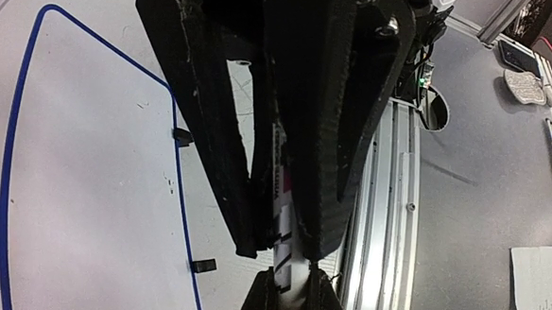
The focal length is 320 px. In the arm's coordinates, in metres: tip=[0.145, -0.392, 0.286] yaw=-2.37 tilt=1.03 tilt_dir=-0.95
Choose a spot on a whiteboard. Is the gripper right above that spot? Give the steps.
Whiteboard: at (97, 277)
Going straight down, the gripper lands at: (236, 293)
Offset right in the image ≈ -0.115 m
Offset up in the image ≈ -0.004 m
Image right, in the arm's axes = (cos(yaw), sin(yaw)) = (cos(-2.37), sin(-2.37)) = (-0.717, -0.697)
Image up, in the arm's axes = (-sin(yaw), cos(yaw)) = (0.697, -0.717)
Move = offset right · image right + offset up · image up = -0.115 · (-0.717, -0.697) + (-0.004) · (0.697, -0.717) = (0.080, 0.083) m
New position = tip + move = (0.145, -0.392) + (0.080, 0.083) = (0.225, -0.309) m
Distance to move = √(0.080² + 0.083²) = 0.115 m
Lined up (within 0.02 m)? 0.115 ≥ 0.02, so no
